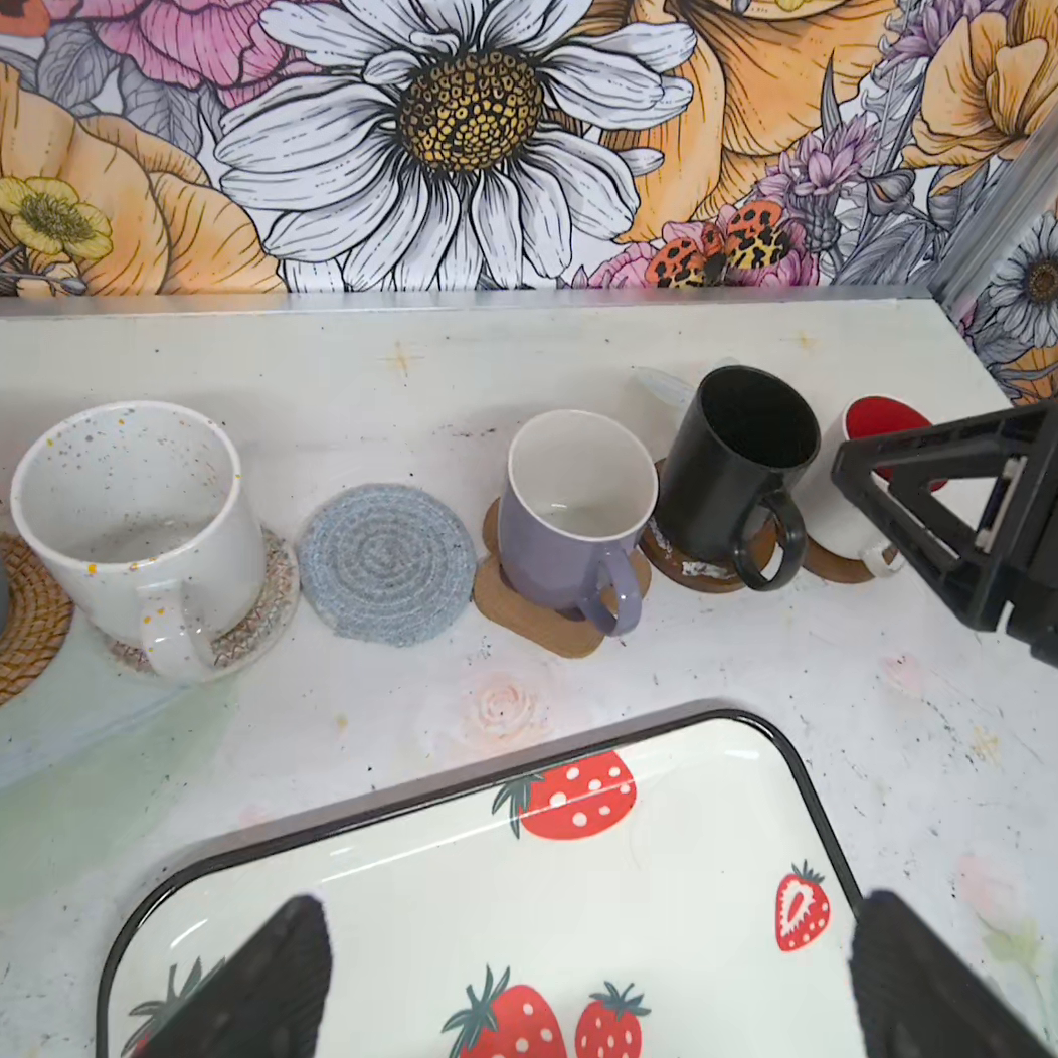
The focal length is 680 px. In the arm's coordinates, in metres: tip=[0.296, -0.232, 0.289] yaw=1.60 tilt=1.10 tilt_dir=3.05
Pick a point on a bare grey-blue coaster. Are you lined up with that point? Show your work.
Bare grey-blue coaster: pixel (386, 561)
Spot straight below the gripper: (451, 1035)
Error right in the picture ≈ -0.066 m
Error up in the picture ≈ 0.229 m
Picture right, in the arm's axes = (cos(yaw), sin(yaw)) = (cos(1.60), sin(1.60)) = (-0.029, 1.000)
Picture up, in the arm's axes = (-sin(yaw), cos(yaw)) = (-1.000, -0.029)
Move = error right × picture right + error up × picture up = -0.066 × (-0.029, 1.000) + 0.229 × (-1.000, -0.029) = (-0.227, -0.073) m
New position = tip + move = (0.296, -0.232) + (-0.227, -0.073) = (0.069, -0.305) m
Length of the move = √((-0.227)² + (-0.073)²) = 0.238 m
Lined up (within 0.02 m)? 0.238 ≥ 0.02, so no
